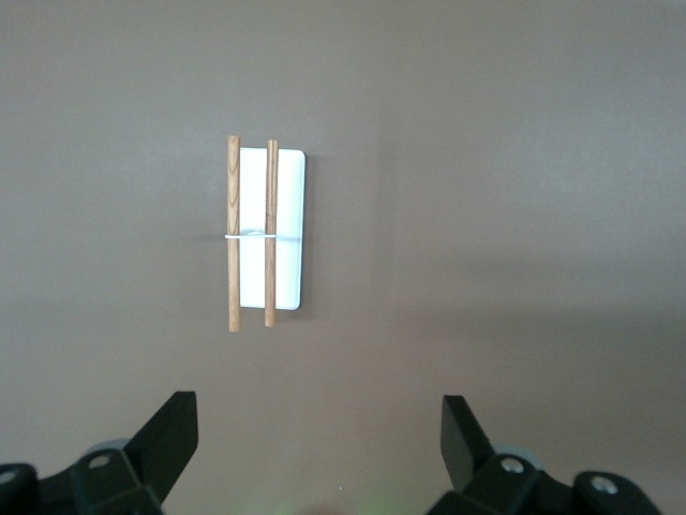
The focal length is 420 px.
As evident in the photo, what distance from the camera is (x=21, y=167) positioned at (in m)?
0.64

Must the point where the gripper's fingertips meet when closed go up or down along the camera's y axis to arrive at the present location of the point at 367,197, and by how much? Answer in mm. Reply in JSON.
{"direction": "up", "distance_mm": 158}

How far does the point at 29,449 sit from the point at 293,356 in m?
0.49

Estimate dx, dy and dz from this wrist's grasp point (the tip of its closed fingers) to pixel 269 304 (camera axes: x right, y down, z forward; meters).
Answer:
(-0.090, -0.008, 0.378)

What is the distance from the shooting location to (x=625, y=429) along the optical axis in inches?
25.34

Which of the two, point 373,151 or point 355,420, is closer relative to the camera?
point 373,151

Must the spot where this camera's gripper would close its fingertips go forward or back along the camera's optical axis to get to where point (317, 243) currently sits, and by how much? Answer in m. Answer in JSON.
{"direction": "forward", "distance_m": 0.467}

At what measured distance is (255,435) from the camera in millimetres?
679

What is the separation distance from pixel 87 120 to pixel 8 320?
35.2 cm

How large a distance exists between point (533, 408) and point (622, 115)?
17.85 inches

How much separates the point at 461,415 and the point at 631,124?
2.083 feet

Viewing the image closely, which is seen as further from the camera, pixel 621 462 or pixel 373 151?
pixel 621 462

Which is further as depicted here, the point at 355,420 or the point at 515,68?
the point at 355,420

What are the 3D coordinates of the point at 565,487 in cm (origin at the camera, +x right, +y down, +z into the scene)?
(5.5, 5.7, 10.4)

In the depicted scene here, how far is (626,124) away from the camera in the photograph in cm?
58.7

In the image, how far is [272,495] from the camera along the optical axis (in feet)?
2.27

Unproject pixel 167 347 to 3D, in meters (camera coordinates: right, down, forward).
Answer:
(-0.288, 0.137, 0.666)

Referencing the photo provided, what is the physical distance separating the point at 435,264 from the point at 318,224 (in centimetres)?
18.6

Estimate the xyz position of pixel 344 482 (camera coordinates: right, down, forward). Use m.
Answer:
(-0.003, 0.363, 0.681)

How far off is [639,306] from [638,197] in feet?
0.53

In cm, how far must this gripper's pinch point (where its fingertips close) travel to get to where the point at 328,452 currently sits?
56.9

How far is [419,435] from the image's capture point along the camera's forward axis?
2.177 feet

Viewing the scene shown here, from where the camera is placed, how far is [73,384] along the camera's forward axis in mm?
683

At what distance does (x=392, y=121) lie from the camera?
1.978 ft

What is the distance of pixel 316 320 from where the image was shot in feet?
2.12
